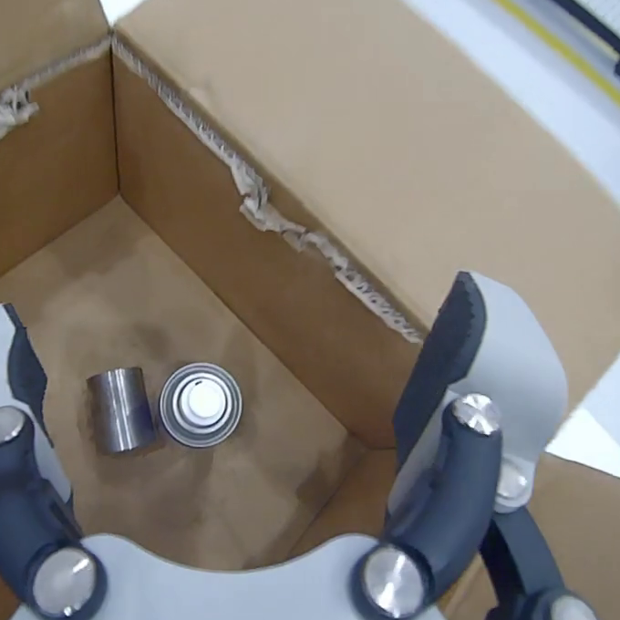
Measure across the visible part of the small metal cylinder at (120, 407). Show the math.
Actual size ≈ 5.3 cm
Edges: (114, 369), (129, 452)
Apparent size = √((129 − 114)² + (452 − 369)²) = 84 px
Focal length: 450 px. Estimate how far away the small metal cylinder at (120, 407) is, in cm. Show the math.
Depth = focal length × actual size / apparent size = 450 × 5.3 / 84 = 28.4 cm
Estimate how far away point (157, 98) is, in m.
0.240
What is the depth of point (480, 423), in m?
0.078
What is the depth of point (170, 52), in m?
0.224
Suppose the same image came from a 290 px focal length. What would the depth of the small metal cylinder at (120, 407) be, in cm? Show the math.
Depth = focal length × actual size / apparent size = 290 × 5.3 / 84 = 18.3 cm
